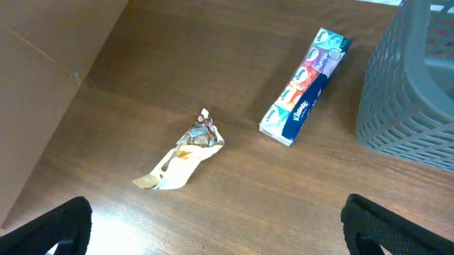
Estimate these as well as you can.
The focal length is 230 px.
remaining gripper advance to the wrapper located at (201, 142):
321 millimeters
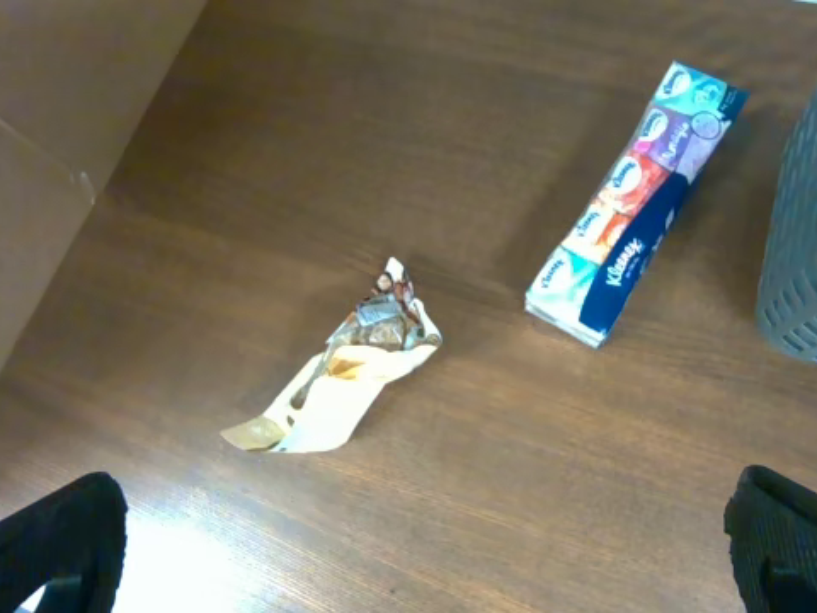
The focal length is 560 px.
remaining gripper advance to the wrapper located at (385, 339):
324 millimeters
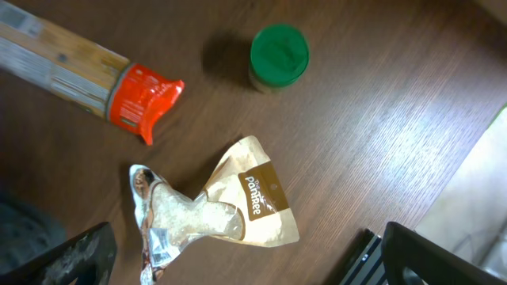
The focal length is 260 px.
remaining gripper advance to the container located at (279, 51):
225 millimeters
